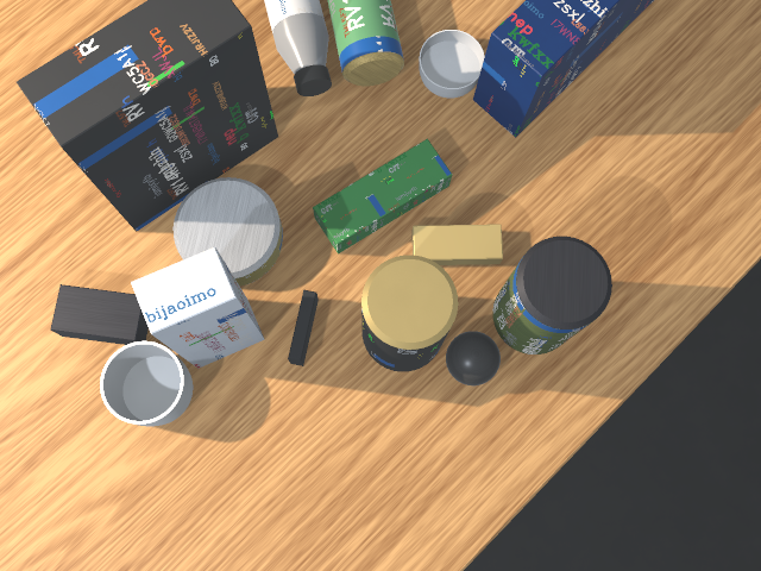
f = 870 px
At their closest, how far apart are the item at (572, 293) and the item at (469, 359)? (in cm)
1
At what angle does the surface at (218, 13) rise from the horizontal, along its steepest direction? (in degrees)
0
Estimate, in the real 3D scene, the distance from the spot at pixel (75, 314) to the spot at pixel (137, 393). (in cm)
8
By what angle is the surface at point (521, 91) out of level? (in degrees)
90
